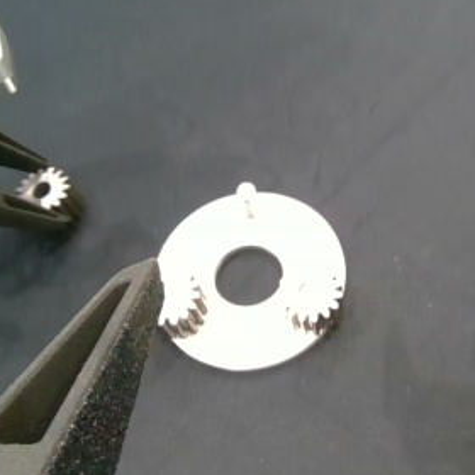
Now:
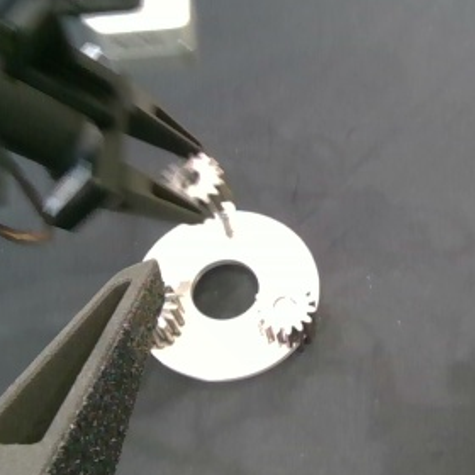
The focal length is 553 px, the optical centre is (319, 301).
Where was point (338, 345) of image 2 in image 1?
[367, 330]
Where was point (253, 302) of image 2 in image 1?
[277, 288]
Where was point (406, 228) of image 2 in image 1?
[434, 206]
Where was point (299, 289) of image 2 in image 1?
[325, 274]
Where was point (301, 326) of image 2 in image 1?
[327, 313]
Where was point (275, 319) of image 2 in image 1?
[301, 306]
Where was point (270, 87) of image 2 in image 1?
[289, 62]
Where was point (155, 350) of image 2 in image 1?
[178, 340]
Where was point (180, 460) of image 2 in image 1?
[207, 452]
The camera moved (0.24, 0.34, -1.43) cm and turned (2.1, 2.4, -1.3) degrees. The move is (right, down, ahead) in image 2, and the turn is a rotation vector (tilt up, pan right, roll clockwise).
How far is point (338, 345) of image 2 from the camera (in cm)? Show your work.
Same point in image 1: (367, 330)
Lens distortion: small
Without the rotation = (367, 330) rotated by (-2.1, -2.4, 1.3) degrees = (343, 351)
Disparity in y = 351 − 345 = 6 px, too small to triangulate
Depth by eye ≈ 39.4 cm
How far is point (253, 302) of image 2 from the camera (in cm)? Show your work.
Same point in image 1: (277, 288)
Lens distortion: small
Without the rotation = (277, 288) rotated by (-2.1, -2.4, 1.3) degrees = (254, 307)
Disparity in y = 307 − 302 = 5 px, too small to triangulate
Depth by eye ≈ 40.9 cm
